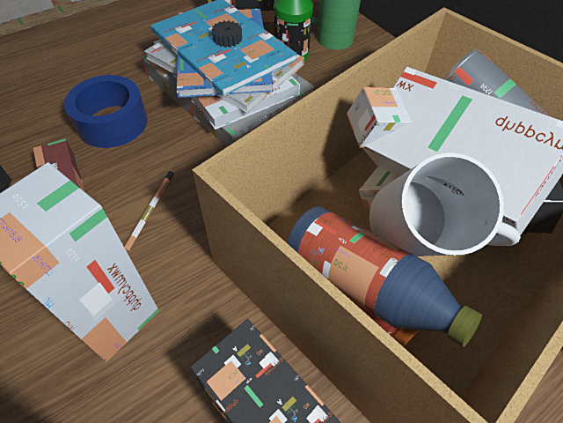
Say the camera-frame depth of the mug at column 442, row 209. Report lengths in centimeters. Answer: 42.5 centimetres
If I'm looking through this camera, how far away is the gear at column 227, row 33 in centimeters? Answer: 60.1 centimetres
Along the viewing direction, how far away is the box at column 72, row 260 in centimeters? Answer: 31.9 centimetres
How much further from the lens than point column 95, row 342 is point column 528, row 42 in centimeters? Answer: 35.3 centimetres
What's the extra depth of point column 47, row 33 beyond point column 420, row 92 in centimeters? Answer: 35.7 centimetres
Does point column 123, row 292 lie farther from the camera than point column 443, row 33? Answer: nope
